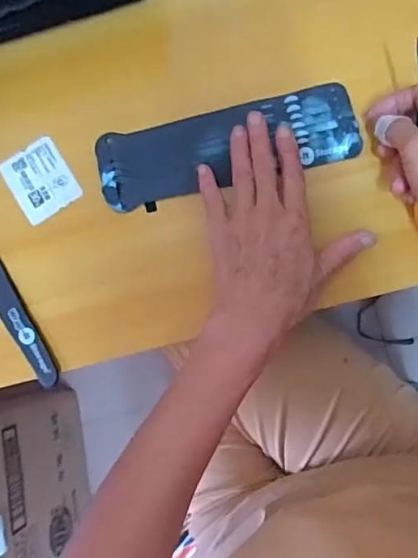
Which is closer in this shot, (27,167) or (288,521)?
(288,521)

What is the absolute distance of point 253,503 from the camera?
1.376 feet

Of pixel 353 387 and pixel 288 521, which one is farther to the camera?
pixel 353 387

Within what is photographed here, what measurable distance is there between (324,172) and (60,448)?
64.6cm

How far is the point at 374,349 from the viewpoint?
2.839 ft

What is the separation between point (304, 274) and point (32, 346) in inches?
8.54

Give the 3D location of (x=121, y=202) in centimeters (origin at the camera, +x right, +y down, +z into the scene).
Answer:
(-6.8, -6.0, 42.1)

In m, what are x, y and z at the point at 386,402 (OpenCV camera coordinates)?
(0.155, 0.107, 0.439)

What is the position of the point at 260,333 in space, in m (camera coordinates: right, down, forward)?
(0.034, 0.035, 0.330)

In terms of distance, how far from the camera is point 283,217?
1.193 ft

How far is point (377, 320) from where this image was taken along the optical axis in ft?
2.841

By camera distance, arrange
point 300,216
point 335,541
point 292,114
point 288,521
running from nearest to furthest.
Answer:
point 335,541
point 288,521
point 300,216
point 292,114

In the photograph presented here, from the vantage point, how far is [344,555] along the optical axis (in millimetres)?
277

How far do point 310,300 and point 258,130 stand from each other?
0.137 metres

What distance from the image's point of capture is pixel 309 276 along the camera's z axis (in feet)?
1.148

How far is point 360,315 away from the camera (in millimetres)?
864

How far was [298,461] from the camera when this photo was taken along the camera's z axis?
1.500 ft

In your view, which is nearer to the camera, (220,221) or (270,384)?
(220,221)

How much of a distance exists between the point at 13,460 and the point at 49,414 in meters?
0.136

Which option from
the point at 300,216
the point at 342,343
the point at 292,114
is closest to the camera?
the point at 300,216

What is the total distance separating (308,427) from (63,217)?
265 millimetres

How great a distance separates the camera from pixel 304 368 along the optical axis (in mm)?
433

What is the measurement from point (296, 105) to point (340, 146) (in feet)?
0.159
